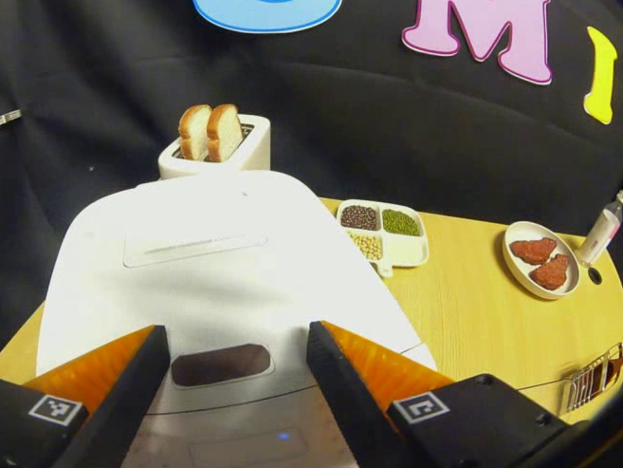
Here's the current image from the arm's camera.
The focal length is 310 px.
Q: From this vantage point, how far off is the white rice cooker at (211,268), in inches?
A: Around 7.2 inches
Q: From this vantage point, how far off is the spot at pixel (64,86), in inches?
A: Around 17.2 inches
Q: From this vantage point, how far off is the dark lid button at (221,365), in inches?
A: Around 5.4 inches
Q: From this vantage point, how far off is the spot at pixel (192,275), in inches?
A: Around 7.0 inches
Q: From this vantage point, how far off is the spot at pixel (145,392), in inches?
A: Around 3.8 inches
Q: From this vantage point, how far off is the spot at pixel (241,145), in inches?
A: Around 15.6 inches
